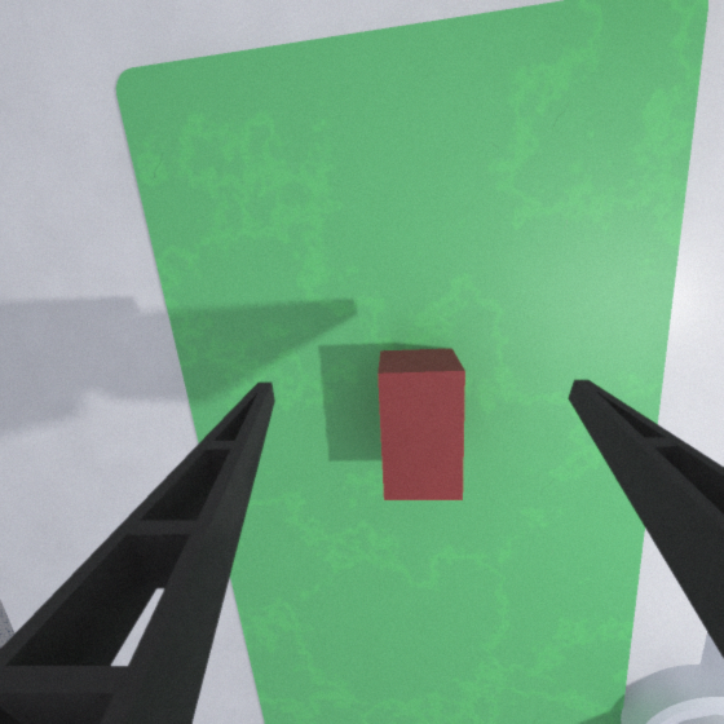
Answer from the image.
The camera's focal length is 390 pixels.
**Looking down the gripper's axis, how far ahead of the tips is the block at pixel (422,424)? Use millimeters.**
45 millimeters

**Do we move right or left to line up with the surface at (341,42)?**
left

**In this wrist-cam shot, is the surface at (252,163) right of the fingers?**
no

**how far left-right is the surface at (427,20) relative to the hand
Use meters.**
0.010 meters right

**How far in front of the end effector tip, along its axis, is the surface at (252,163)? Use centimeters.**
12.0 centimeters

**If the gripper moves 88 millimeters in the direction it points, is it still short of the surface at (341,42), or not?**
yes

